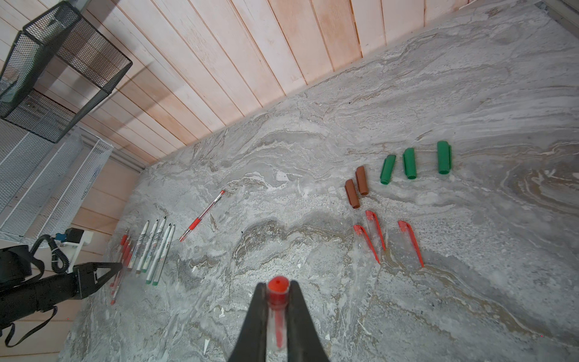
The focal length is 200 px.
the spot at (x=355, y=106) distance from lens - 38.3 centimetres
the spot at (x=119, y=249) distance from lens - 62.7 centimetres
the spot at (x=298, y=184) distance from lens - 37.3 centimetres
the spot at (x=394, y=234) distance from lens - 25.5 centimetres
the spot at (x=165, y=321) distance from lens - 39.3 centimetres
